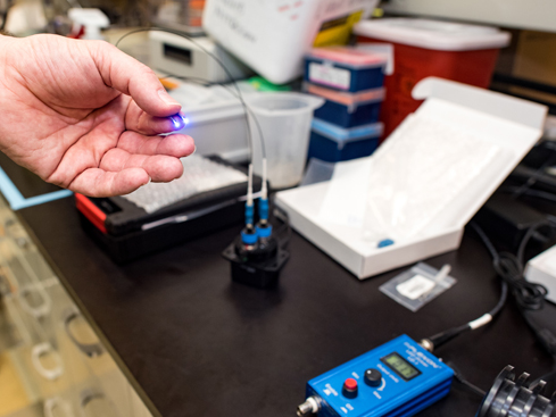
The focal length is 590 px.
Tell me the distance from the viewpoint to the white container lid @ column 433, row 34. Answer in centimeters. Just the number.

98.8

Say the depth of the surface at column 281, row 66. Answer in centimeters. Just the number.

106.3

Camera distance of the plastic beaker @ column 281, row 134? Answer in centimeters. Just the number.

98.7

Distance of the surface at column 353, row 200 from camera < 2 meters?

Yes

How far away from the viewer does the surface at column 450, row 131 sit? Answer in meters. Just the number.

0.890

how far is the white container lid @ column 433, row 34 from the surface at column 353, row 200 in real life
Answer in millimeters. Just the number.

343

